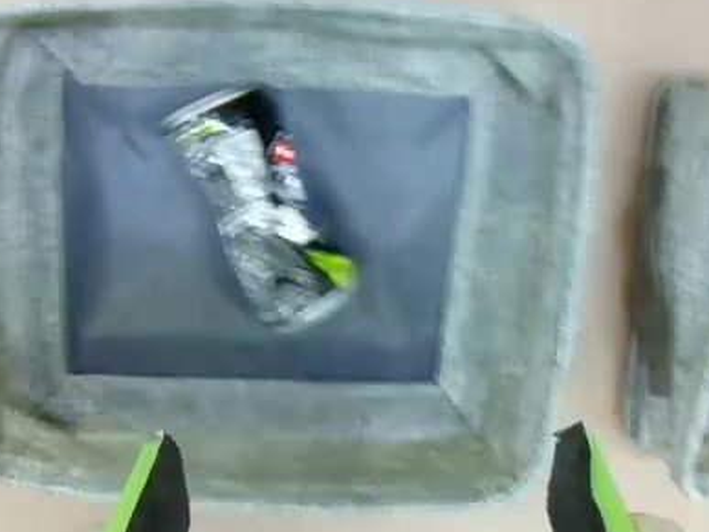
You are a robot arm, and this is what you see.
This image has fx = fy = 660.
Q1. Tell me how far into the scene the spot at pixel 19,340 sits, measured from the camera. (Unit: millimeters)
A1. 331

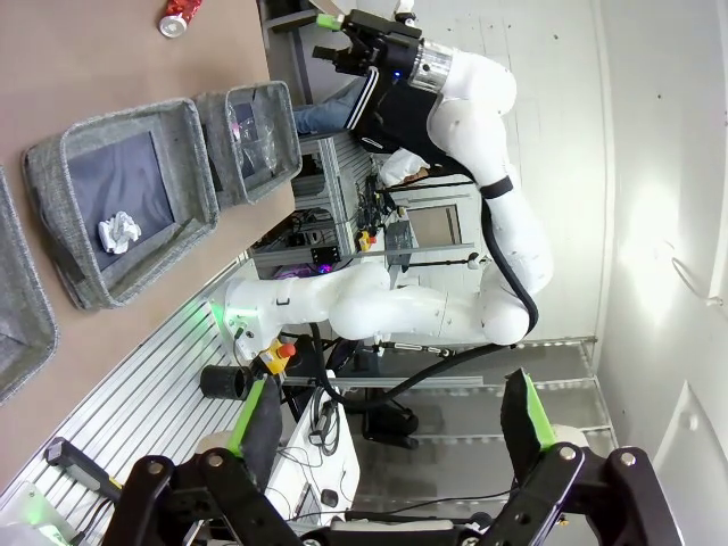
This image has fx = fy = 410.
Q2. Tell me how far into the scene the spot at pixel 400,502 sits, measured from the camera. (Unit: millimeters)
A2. 2987

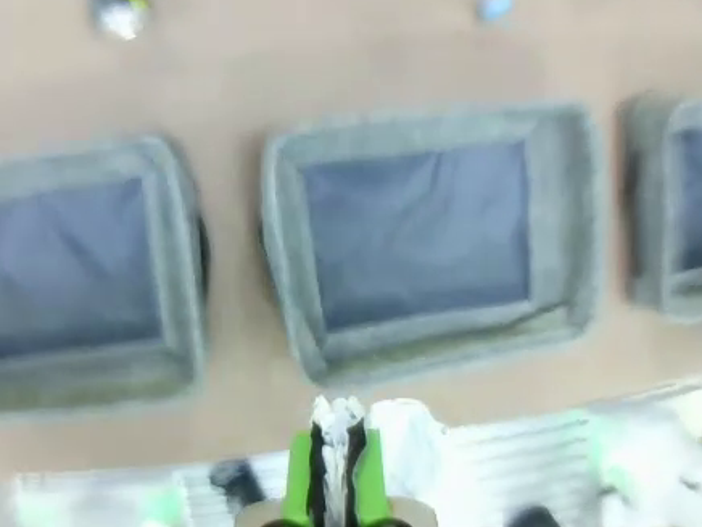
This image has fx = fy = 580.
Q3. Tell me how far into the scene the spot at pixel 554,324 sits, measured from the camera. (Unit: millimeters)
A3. 537

